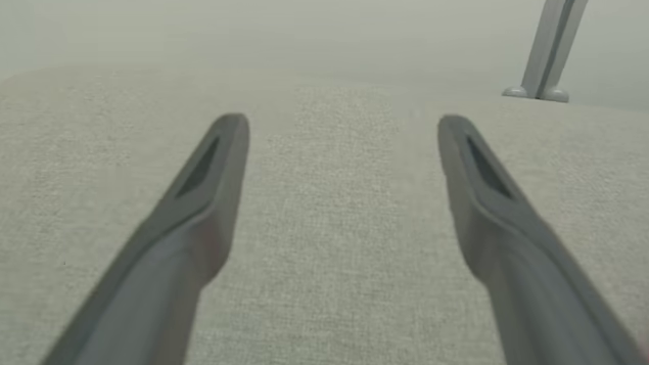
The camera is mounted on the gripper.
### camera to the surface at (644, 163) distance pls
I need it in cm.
Around 38.5 cm.

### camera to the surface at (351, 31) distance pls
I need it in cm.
Around 75.2 cm.

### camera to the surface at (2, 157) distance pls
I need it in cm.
Around 36.3 cm.

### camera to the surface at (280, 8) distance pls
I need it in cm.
Around 74.5 cm.

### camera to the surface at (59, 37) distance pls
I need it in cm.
Around 82.3 cm.

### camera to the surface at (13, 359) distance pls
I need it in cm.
Around 24.7 cm.

